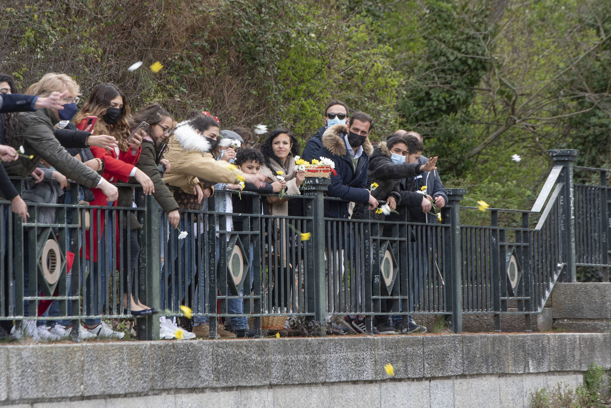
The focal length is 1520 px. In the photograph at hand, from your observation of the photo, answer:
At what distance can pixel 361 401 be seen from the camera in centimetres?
1266

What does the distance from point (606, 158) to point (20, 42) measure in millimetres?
14560

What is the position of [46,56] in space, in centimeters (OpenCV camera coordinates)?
(-350, -199, 2050)

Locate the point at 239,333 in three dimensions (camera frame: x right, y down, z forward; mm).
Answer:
(-522, 1027, 12094)

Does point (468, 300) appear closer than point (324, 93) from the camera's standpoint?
Yes

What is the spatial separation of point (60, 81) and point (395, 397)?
4.64 metres

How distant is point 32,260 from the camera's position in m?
9.30

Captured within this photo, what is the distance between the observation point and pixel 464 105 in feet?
121

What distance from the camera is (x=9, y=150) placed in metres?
9.06

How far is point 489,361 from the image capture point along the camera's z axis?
1506 centimetres

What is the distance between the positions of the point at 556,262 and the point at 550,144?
55.6 ft

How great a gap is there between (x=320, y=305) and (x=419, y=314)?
8.53ft

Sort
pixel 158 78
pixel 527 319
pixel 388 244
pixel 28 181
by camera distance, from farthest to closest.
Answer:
pixel 158 78, pixel 527 319, pixel 388 244, pixel 28 181

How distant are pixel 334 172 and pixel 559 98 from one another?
20.9m

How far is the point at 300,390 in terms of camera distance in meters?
11.7

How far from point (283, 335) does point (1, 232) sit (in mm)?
4558

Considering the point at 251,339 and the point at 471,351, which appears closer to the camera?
the point at 251,339

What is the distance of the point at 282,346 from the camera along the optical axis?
11.5 meters

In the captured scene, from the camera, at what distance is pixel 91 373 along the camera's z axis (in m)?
9.11

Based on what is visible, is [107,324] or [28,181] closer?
[28,181]

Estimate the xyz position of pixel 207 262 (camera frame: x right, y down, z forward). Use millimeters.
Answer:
(-732, 433, 11289)

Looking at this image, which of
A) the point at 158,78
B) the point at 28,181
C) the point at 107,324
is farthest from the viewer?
the point at 158,78

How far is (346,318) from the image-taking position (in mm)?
15016
